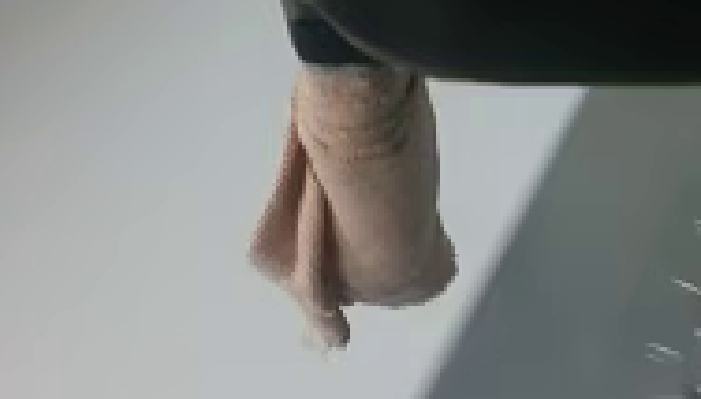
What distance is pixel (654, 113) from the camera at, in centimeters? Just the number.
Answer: 30
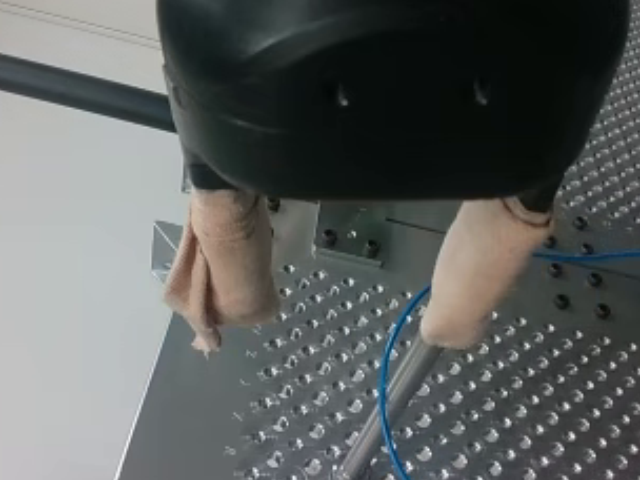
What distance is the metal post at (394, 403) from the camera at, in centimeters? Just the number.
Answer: 26
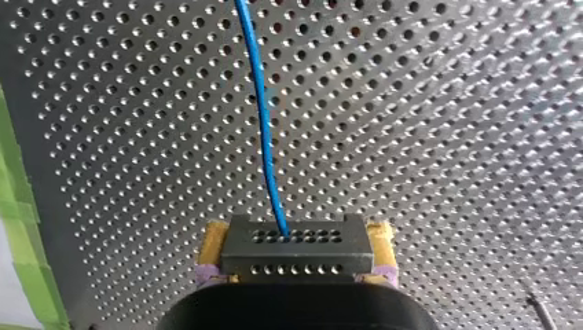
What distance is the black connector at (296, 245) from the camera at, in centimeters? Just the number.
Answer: 11
